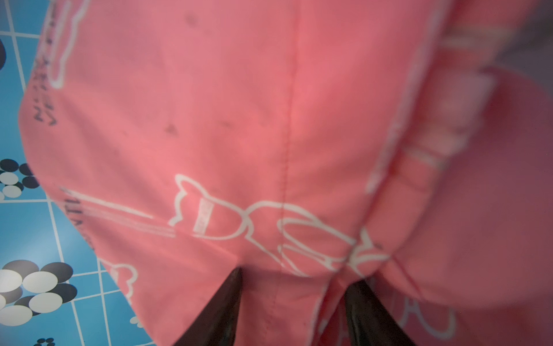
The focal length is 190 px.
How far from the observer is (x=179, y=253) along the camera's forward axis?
94 mm

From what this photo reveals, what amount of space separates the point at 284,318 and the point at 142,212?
81 mm

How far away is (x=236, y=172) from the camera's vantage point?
67 mm

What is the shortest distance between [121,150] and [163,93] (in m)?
0.034

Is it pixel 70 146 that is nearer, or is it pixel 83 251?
pixel 70 146

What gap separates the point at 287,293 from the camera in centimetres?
8.8

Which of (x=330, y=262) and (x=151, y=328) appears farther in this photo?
(x=151, y=328)

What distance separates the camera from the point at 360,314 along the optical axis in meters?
0.073

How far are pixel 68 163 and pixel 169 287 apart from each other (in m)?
0.071

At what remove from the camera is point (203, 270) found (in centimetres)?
9.5

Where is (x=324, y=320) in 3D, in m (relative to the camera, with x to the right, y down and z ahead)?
(0.016, 0.065, 0.089)

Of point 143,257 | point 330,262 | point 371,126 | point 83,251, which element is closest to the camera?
point 371,126

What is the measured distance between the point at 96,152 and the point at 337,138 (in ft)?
0.319

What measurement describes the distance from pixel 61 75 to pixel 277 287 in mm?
115

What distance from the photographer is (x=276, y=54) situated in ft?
0.162

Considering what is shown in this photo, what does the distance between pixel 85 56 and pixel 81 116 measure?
21 mm

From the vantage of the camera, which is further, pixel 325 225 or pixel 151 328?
pixel 151 328

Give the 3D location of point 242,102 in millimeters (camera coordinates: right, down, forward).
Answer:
(-14, -18, 56)

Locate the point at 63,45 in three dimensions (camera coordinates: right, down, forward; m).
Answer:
(-0.080, -0.040, 0.068)

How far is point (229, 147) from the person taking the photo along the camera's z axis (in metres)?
0.063

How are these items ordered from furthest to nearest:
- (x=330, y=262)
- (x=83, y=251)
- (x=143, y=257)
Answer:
1. (x=83, y=251)
2. (x=143, y=257)
3. (x=330, y=262)

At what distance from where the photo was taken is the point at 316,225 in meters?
0.068

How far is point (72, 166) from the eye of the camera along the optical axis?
82 mm
